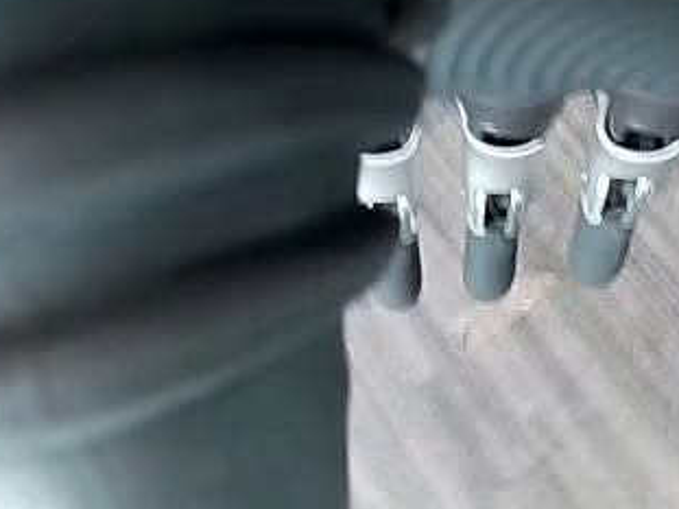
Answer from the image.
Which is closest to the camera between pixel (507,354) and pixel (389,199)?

Pixel (389,199) is in front.

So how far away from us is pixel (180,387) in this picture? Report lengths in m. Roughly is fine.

It's about 0.05 metres away.

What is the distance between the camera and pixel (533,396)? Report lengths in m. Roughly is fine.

Pixel (533,396) sits about 0.58 metres away.

